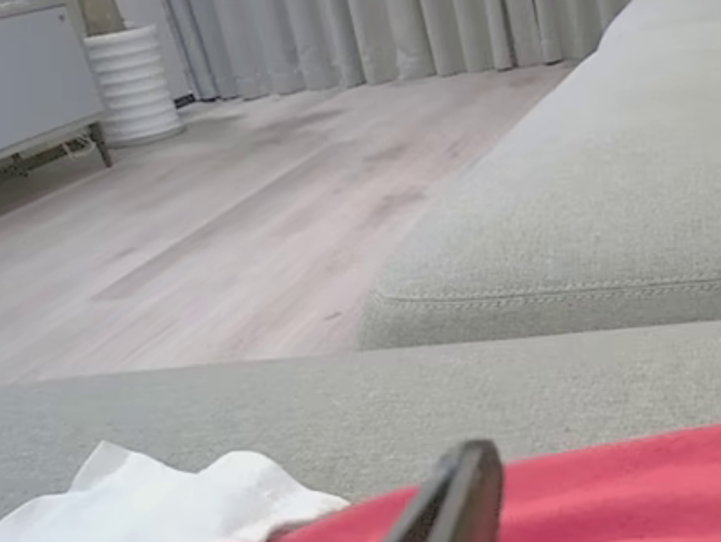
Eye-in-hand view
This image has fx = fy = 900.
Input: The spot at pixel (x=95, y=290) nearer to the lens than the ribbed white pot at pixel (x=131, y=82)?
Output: Yes
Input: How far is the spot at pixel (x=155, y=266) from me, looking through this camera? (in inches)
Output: 82.2
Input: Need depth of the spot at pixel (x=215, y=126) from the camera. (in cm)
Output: 362.5
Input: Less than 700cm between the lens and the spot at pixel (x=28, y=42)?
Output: Yes
